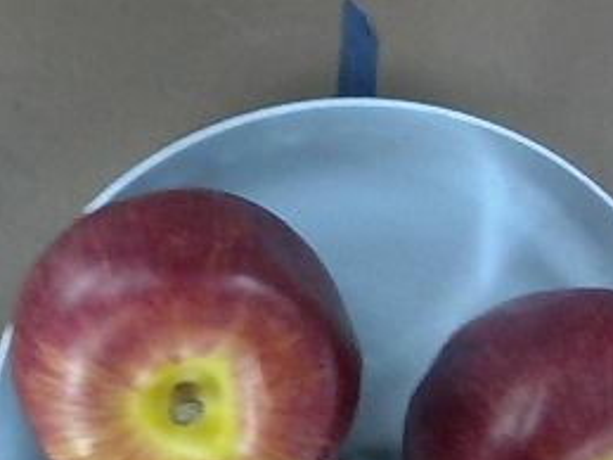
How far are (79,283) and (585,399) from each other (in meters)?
0.104

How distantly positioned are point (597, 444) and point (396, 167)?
0.267 feet

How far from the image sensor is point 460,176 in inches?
10.62

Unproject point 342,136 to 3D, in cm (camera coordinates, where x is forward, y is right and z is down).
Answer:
(26.3, 0.8, -2.2)

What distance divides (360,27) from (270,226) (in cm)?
7.1

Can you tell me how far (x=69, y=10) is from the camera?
0.881 ft

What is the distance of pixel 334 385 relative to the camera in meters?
0.220

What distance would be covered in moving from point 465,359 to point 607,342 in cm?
3.0

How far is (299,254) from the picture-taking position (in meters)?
0.227

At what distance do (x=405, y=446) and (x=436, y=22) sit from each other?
104 millimetres

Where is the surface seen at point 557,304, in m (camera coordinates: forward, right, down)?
(0.244, 0.054, 0.016)

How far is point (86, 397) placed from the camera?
0.694 feet

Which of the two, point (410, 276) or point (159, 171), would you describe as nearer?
point (159, 171)

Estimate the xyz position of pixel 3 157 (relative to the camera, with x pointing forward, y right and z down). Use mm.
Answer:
(273, -77, -18)

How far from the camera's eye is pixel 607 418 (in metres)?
0.224

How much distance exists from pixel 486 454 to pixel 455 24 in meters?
0.108

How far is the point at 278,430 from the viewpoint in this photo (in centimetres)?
21.6

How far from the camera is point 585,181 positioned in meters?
0.267

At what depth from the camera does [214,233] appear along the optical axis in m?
0.220
